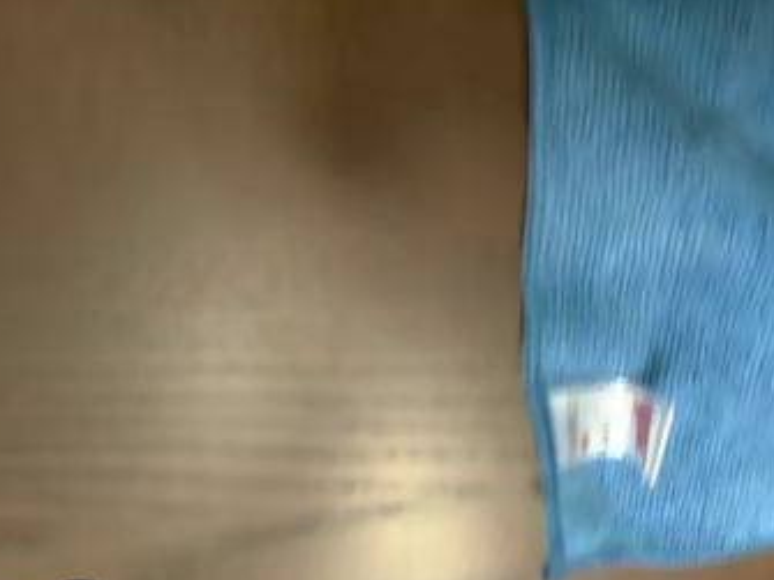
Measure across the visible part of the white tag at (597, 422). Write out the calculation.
Physical span ≈ 3.4 cm
Endpoints: (549, 413), (670, 437)
Span in the image = √((670 − 549)² + (437 − 413)²) = 123 px
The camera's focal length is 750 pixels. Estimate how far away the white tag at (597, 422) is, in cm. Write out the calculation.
Depth = focal length × physical span / span in the image = 750 × 3.4 / 123 = 20.7 cm
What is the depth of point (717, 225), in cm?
18.2
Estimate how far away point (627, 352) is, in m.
0.194
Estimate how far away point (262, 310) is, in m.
0.185
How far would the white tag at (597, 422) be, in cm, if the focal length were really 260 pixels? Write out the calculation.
Depth = focal length × physical span / span in the image = 260 × 3.4 / 123 = 7.2 cm
